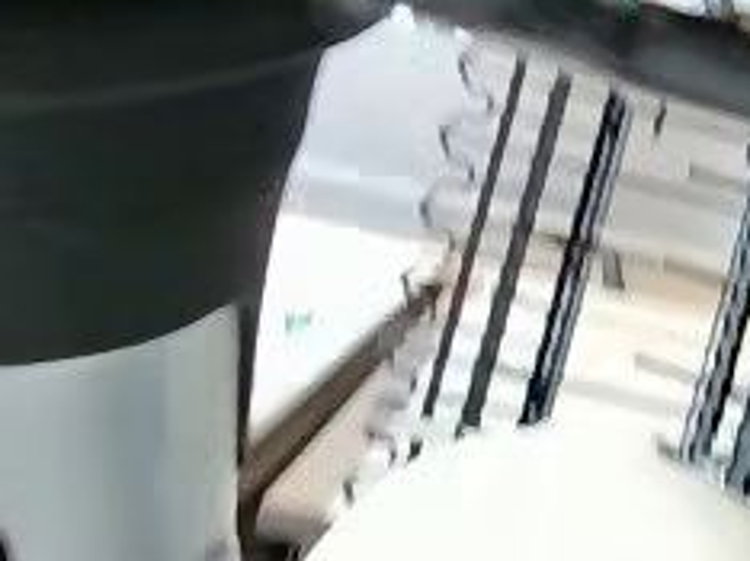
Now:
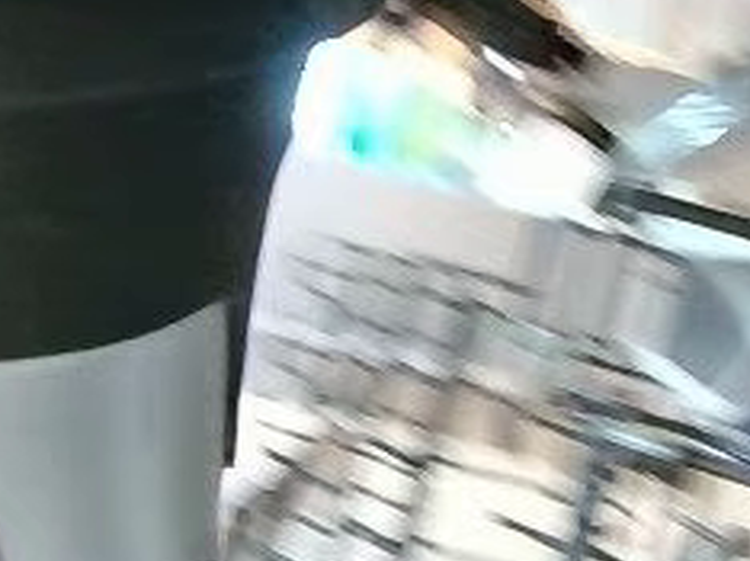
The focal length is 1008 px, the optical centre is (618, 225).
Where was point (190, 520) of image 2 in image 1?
on the gripper
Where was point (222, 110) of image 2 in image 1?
on the gripper
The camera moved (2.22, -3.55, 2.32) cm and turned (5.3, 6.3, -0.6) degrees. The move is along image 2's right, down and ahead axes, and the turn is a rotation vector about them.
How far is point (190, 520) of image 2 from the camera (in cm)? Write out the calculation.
Match in image 1: it moves with the camera, so can't triangulate
Depth by eye ≈ 8.6 cm
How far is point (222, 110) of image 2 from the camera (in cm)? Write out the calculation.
Match in image 1: it moves with the camera, so can't triangulate
Depth by eye ≈ 6.5 cm
